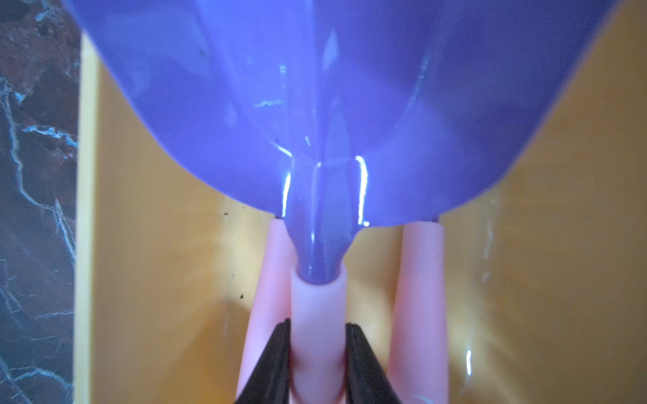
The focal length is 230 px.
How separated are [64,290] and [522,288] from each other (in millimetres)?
256

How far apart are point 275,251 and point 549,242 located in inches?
4.31

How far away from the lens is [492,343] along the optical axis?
0.103 metres

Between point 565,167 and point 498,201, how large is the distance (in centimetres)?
2.8

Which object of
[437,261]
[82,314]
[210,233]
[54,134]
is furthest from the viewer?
[54,134]

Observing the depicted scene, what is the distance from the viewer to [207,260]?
122 millimetres

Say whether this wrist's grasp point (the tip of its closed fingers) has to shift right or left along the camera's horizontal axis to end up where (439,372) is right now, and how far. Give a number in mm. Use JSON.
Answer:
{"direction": "right", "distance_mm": 49}

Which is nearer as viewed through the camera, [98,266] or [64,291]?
[98,266]

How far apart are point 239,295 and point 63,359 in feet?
0.439

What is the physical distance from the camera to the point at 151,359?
9.4 centimetres

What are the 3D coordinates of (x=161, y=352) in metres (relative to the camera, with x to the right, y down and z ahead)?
(-0.067, 0.060, 0.098)

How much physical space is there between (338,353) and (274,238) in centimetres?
5.3

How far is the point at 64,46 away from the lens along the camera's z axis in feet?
0.462

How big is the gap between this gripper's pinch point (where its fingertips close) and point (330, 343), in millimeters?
24

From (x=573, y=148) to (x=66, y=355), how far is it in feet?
0.945

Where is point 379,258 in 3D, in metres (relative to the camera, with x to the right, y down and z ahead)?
(0.034, 0.027, 0.120)

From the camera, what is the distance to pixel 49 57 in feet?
0.467

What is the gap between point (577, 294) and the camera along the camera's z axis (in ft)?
0.245

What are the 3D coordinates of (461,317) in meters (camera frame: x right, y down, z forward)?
(0.074, 0.054, 0.115)

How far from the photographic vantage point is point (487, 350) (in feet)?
0.344

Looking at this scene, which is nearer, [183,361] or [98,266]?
[98,266]

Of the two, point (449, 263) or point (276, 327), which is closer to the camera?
point (276, 327)

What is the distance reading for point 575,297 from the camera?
7.5 cm

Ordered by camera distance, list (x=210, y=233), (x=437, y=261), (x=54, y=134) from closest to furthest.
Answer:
(x=437, y=261), (x=210, y=233), (x=54, y=134)

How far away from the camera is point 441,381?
92 mm

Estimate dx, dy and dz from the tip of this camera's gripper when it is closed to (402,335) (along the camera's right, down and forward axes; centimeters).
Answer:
(3.7, 0.2, 0.3)

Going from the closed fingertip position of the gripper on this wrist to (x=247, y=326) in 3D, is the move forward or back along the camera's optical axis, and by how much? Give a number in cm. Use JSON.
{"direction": "forward", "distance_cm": 3.5}
